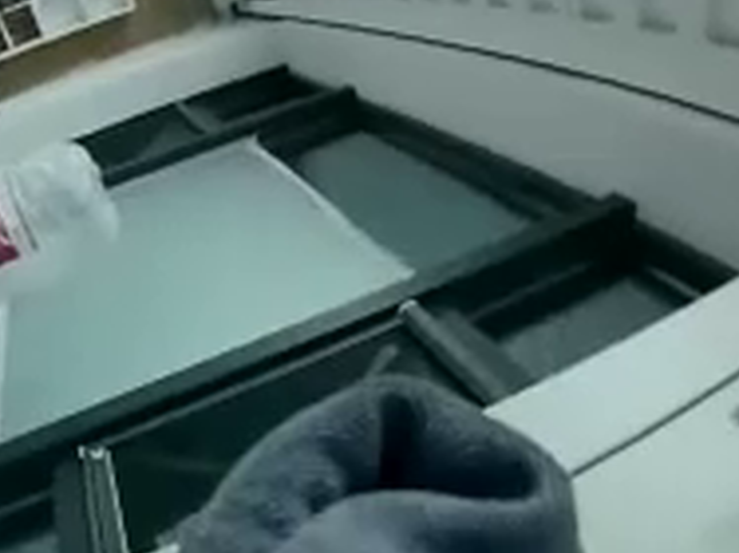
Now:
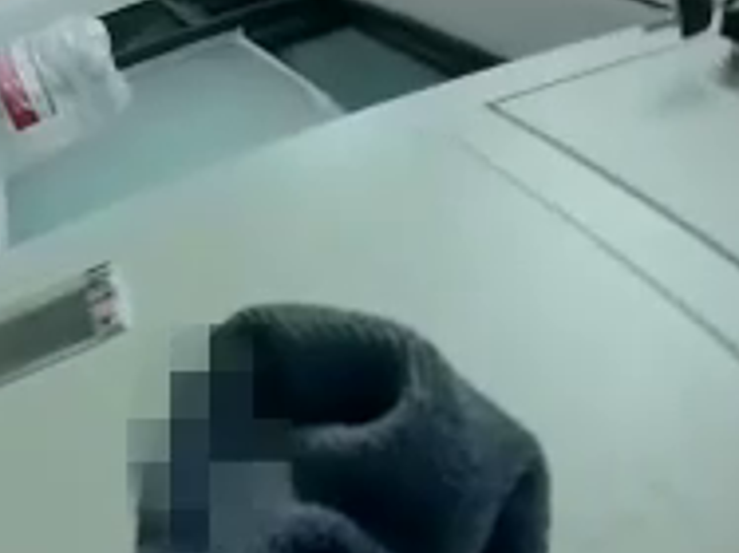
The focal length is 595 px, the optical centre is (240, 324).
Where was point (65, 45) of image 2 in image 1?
[46, 177]
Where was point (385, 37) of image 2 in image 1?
[399, 142]
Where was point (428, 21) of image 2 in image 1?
[443, 127]
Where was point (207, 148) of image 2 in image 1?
[213, 268]
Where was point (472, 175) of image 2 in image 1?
out of view
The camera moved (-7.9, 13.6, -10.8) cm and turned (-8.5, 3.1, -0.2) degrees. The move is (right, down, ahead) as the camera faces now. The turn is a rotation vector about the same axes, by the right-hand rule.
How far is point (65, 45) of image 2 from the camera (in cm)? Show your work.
In image 1: (46, 177)
Lens distortion: too large to triangulate
Depth by eye ~ 122.8 cm
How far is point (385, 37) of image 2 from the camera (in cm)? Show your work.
In image 1: (399, 142)
Lens distortion: too large to triangulate
Depth by eye ~ 249.8 cm
